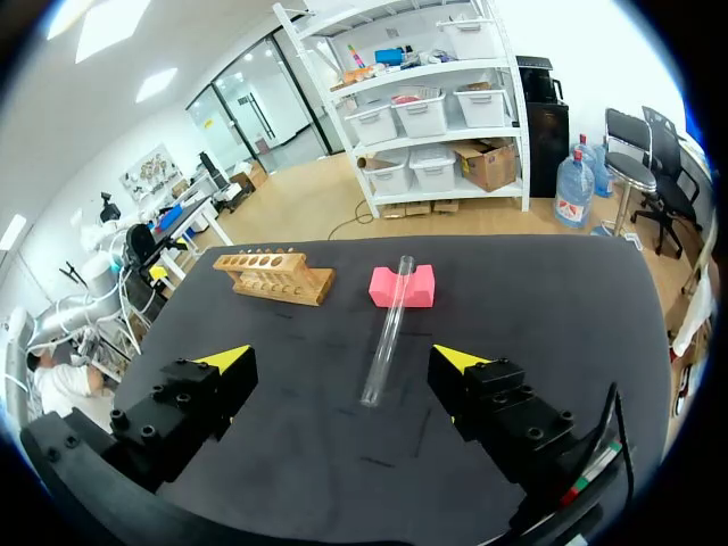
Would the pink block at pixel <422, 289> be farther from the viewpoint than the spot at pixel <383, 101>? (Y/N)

N.

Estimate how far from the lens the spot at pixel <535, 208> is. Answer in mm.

Approx. 1256 mm.

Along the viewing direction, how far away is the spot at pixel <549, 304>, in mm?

Approx. 224 mm.

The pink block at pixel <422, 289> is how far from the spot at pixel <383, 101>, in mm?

Approx. 1510 mm.

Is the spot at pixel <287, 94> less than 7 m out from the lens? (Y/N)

Y.

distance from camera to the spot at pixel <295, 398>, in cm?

Approx. 27.6 cm.

